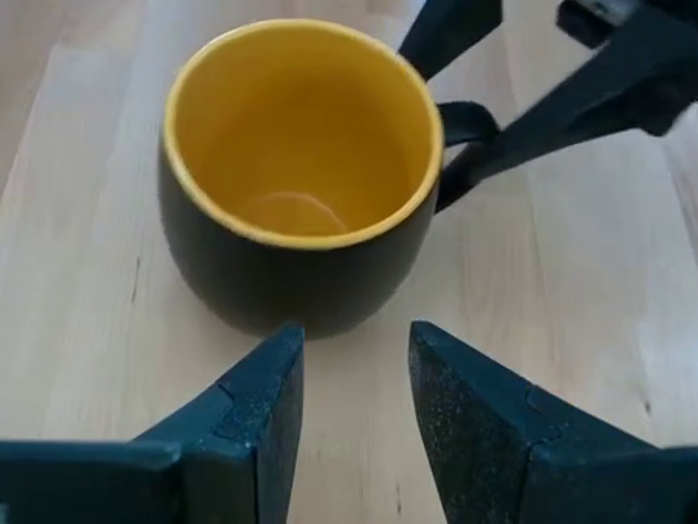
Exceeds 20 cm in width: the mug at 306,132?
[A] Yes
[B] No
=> [B]
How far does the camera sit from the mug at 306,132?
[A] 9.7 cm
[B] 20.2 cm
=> [B]
